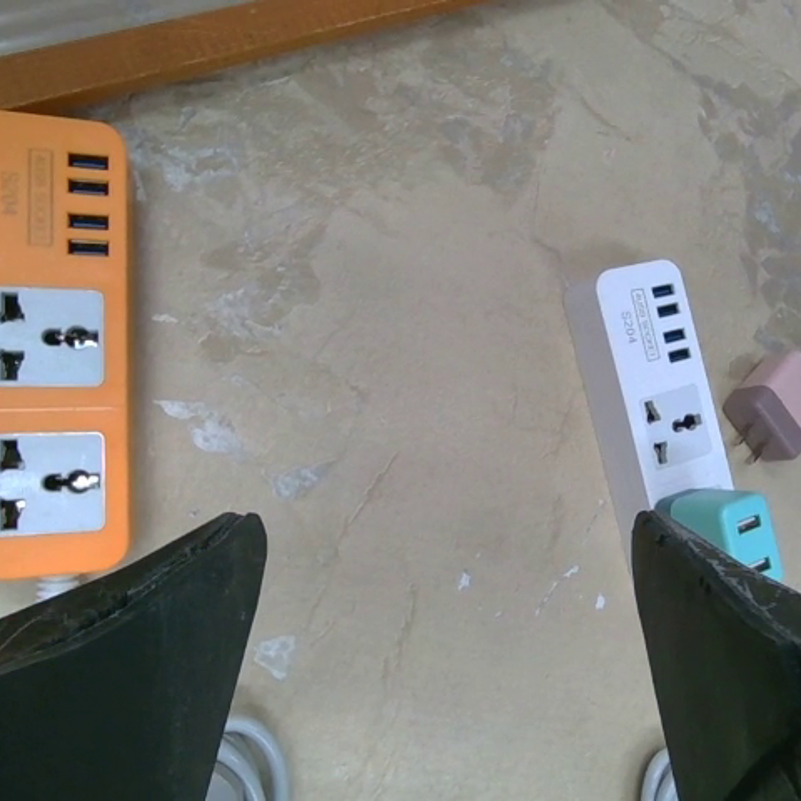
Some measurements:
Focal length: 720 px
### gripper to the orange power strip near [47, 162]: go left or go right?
Left.

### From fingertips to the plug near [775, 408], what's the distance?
About 26.5 centimeters.

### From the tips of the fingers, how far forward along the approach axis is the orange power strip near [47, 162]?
About 14.6 centimeters.

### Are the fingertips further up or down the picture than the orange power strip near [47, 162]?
Down.

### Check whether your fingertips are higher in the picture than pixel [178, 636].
Yes.

